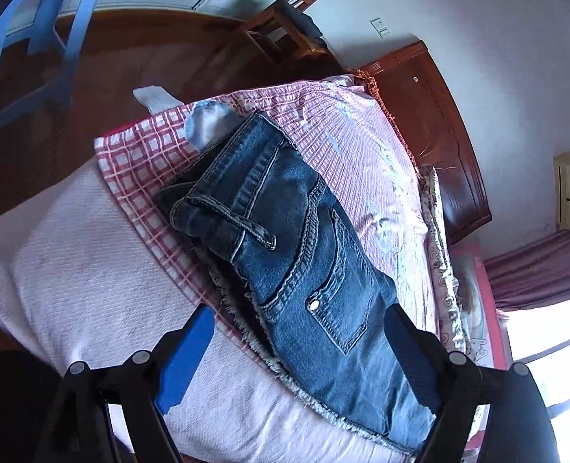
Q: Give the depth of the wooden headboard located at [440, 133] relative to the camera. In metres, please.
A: 1.60 m, roughly.
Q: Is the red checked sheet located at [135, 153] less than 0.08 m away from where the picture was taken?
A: no
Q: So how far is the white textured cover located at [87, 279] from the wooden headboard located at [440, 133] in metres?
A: Roughly 2.17 m.
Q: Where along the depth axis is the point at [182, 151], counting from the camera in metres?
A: Maybe 0.16 m.
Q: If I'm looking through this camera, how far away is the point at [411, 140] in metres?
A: I'd say 1.68 m.
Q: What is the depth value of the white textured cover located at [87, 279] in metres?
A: 0.09 m.
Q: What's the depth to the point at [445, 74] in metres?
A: Estimated at 1.36 m.
